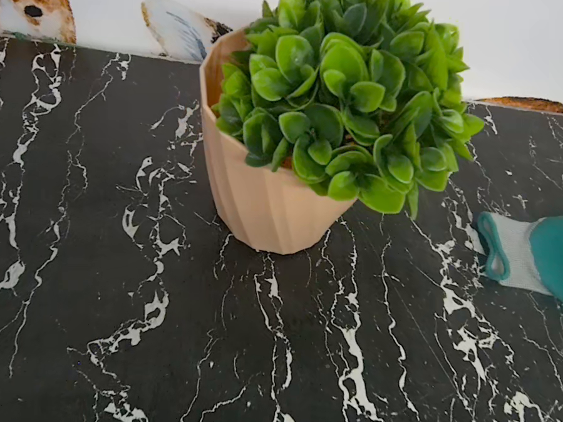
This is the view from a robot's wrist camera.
For this image, determine the depth of the spot at 82,165.

~14.1 inches

camera to the spot at 283,59 distance pls

~8.6 inches

What's the distance from my viewpoint to the spot at 531,76?

~20.0 inches

am i right that the spot at 481,330 is further from camera than the spot at 290,215
Answer yes or no.

Yes

Pick the nearer of the spot at 134,62 and the spot at 101,158.

The spot at 101,158

In three-dimensional space, how far apart are the spot at 134,62 and the spot at 101,158?

~4.8 inches

Any idea how far the spot at 290,215 is from the spot at 82,165?

~7.8 inches

